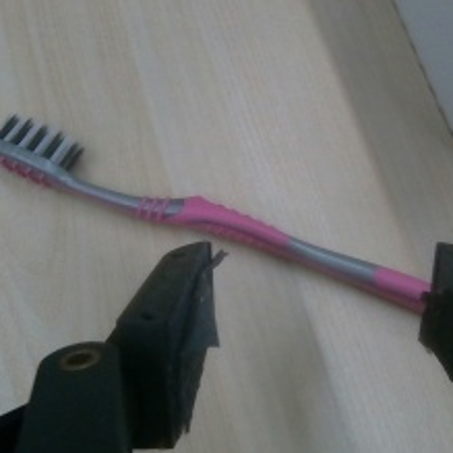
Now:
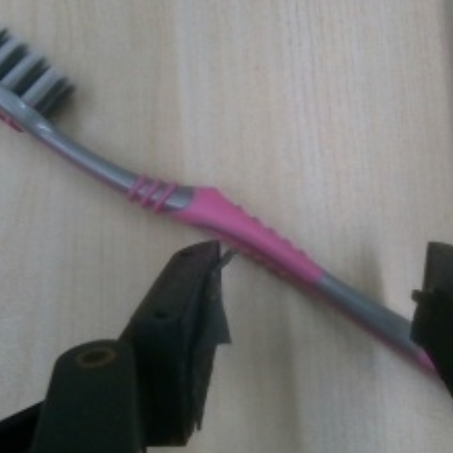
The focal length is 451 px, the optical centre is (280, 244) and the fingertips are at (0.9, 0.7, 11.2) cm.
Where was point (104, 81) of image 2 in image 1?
[102, 144]
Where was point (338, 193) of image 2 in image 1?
[287, 186]
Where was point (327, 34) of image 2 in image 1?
[253, 84]
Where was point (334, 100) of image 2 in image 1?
[268, 125]
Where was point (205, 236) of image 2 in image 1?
[198, 236]
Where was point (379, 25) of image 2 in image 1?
[288, 72]
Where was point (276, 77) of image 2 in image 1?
[224, 118]
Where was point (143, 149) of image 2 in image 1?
[139, 184]
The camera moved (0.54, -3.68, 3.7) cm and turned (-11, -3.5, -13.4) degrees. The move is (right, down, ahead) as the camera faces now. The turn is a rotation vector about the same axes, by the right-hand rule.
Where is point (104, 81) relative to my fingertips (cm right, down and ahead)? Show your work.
In image 1: (102, 144)
Lens distortion: small
Without the rotation = (102, 144) rotated by (11, 3.5, 13.4) degrees = (161, 13)
Disparity in y = 13 − 81 = -68 px
Pixels from centre = 13 − 244 = -231 px
Depth = (focal length × move down − pixels from centre × move ahead) / disparity = (451 × (-3.68) − (-231) × 3.7) / (-68) = (-1659.68 − (-854.7)) / (-68) = -804.98 / (-68) = 11.8 cm
Right of the camera = (x − centre x) × depth / focal length = (104 − 280) × 11.8 / 451 = -4.6 cm
Down from the camera = (y − centre y) × depth / focal length = (81 − 244) × 11.8 / 451 = -4.3 cm
Offset = (right, down, depth) − fingertips = (-4.6, -4.3, 11.8) − (0.9, 0.7, 11.2) = (-5.5, -5.0, 0.6) cm
If I closed now, would that point be between the fingertips? no
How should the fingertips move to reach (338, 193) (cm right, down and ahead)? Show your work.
In image 1: (287, 186)
Lens distortion: small
Without the rotation = (287, 186) rotated by (11, 3.5, 13.4) degrees = (340, 102)
Disparity in y = 102 − 193 = -91 px
Pixels from centre = 102 − 244 = -142 px
Depth = (focal length × move down − pixels from centre × move ahead) / disparity = (451 × (-3.68) − (-142) × 3.7) / (-91) = (-1659.68 − (-525.4)) / (-91) = -1134.28 / (-91) = 12.5 cm
Right of the camera = (x − centre x) × depth / focal length = (338 − 280) × 12.5 / 451 = 1.6 cm
Down from the camera = (y − centre y) × depth / focal length = (193 − 244) × 12.5 / 451 = -1.4 cm
Offset = (right, down, depth) − fingertips = (1.6, -1.4, 12.5) − (0.9, 0.7, 11.2) = (0.7, -2.1, 1.3) cm
If I closed now, would that point be between the fingertips? no
